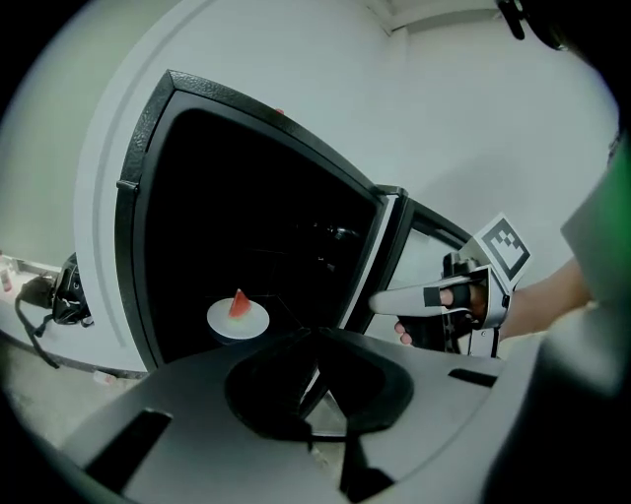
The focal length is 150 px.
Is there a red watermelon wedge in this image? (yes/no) yes
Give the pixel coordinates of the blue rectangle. I can't find the blue rectangle in this picture.
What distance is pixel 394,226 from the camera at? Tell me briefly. The depth is 24.9 cm.
